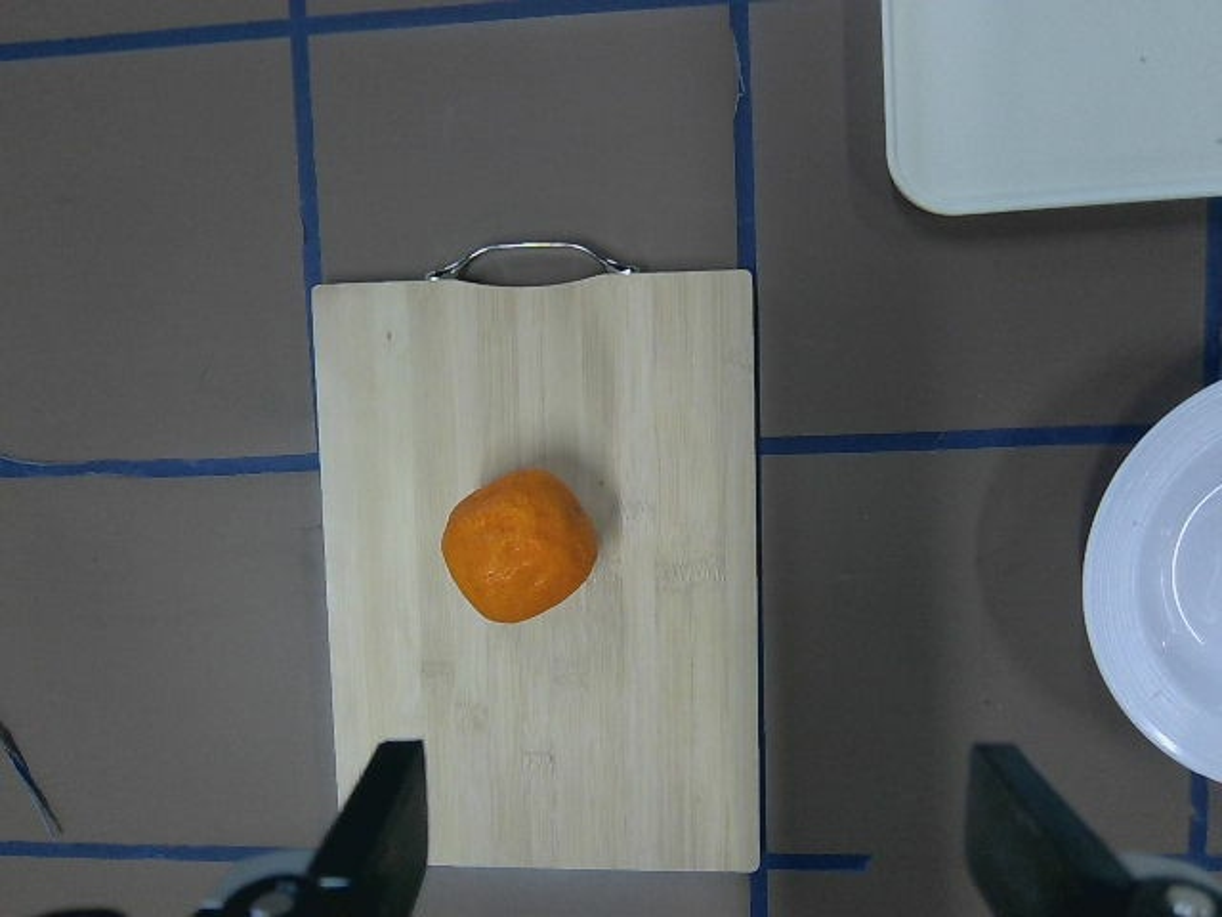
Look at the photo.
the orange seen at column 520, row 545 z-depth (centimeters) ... 42.3
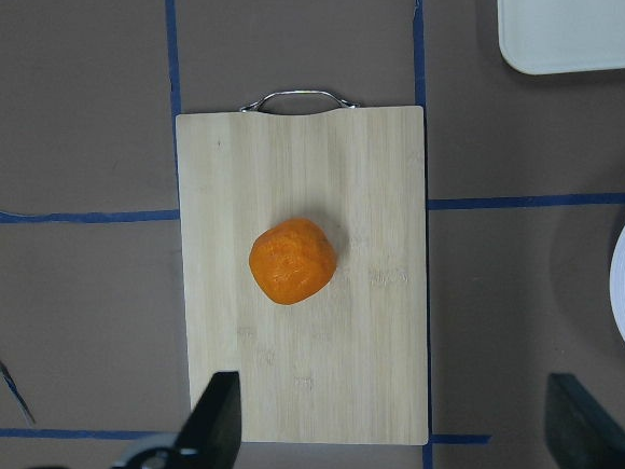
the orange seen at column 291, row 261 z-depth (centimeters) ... 42.4
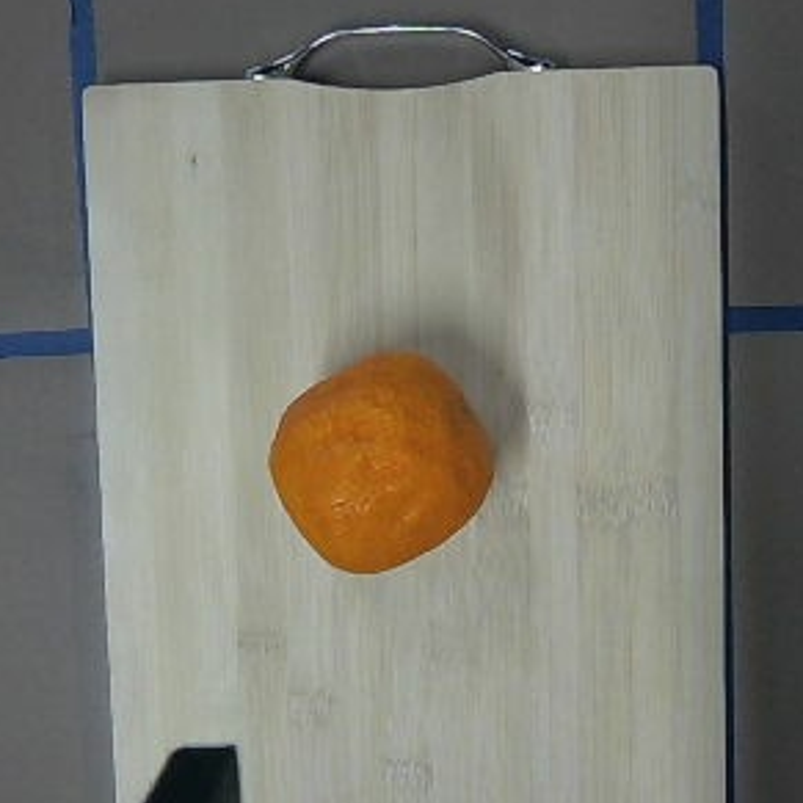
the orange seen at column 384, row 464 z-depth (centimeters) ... 42.3
